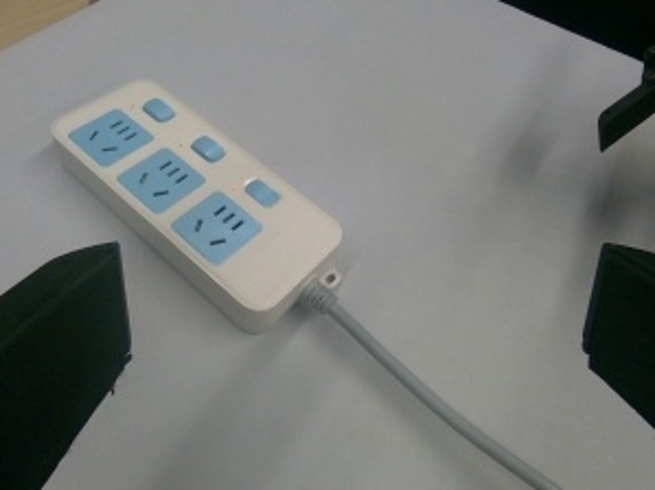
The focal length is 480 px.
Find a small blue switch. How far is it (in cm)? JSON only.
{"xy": [261, 191], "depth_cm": 25.9}
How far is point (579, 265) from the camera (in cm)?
30.5
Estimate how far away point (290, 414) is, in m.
0.224
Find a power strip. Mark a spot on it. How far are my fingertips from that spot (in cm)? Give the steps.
Where the fingertips would meet: at (351, 259), depth ≈ 11.4 cm
Power strip: at (228, 222), depth ≈ 24.4 cm
Ahead = object depth − fingertip depth = 24.4 − 11.4 = 13.0 cm
Right of the fingertips ≈ -5.2 cm
Down from the fingertips ≈ -1.0 cm
Straight-line distance = √(ahead² + right² + down²) = √(13.0² + (-5.2)² + (-1.0)²) = 14.0 cm
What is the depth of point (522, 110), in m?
0.385
